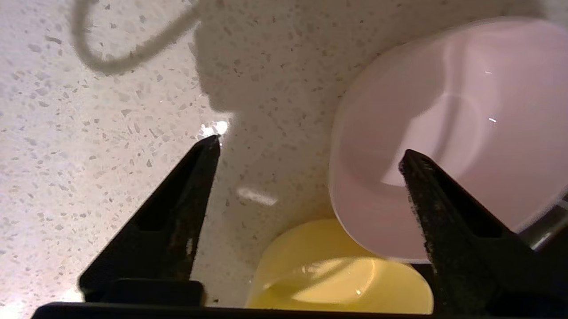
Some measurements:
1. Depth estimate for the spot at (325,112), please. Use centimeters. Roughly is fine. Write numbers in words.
Eighteen centimetres
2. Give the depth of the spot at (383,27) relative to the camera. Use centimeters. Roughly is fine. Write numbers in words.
Sixteen centimetres
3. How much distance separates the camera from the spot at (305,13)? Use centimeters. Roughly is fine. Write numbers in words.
Sixteen centimetres
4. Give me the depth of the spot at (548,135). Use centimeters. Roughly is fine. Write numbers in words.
Sixteen centimetres
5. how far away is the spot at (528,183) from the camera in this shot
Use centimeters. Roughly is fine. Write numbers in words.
Seventeen centimetres
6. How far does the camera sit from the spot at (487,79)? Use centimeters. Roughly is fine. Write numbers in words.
Seventeen centimetres
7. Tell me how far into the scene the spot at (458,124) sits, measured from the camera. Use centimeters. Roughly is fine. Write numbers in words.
Nineteen centimetres
